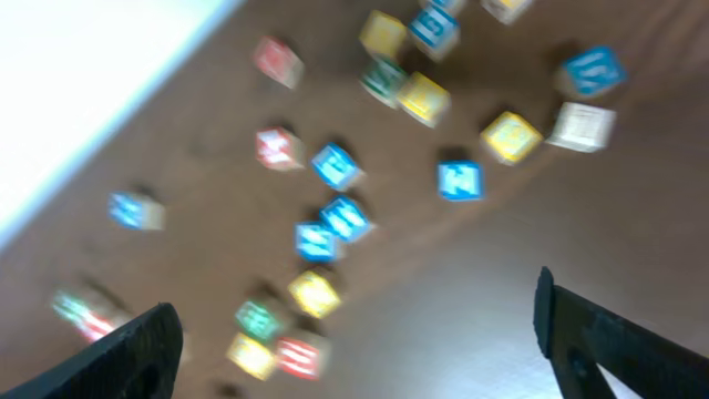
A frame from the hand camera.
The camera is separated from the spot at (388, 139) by 13.9 in.
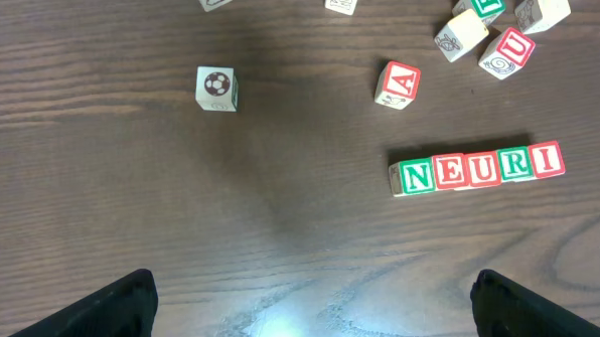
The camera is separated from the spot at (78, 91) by 12.1 in.
